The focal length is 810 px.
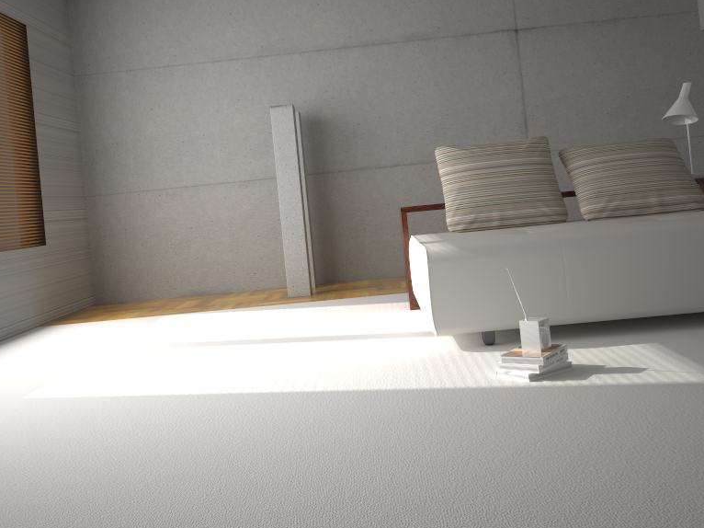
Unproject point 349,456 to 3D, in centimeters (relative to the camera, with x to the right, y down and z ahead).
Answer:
(-1, 60, 262)

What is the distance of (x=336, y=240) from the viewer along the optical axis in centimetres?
807

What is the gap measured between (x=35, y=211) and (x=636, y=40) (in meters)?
5.96

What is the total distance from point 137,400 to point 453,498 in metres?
1.94

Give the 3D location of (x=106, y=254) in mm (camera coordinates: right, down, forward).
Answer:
(-2469, -98, 8141)

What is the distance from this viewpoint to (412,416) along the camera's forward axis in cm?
302

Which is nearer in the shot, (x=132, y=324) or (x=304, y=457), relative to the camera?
(x=304, y=457)

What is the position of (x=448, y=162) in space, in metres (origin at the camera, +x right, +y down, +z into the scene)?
(0.66, -0.70, 5.55)

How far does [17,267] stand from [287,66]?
3.20 metres

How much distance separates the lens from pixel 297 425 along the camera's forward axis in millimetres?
3042

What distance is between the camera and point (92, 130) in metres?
8.04

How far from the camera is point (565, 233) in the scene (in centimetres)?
430

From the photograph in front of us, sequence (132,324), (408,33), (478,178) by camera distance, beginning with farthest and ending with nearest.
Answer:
1. (408,33)
2. (132,324)
3. (478,178)

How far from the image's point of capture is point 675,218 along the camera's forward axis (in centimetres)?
480

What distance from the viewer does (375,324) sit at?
523 centimetres

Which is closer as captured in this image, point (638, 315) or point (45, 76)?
point (638, 315)

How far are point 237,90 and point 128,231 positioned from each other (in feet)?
5.86

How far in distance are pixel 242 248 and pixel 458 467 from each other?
19.3 ft

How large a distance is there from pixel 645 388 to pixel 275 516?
1.59 m

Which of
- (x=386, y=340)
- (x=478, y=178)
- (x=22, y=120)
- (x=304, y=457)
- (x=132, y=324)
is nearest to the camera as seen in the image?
(x=304, y=457)

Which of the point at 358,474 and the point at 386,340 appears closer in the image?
the point at 358,474

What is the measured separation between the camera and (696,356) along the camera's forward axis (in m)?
3.53

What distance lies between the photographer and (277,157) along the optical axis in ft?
23.2
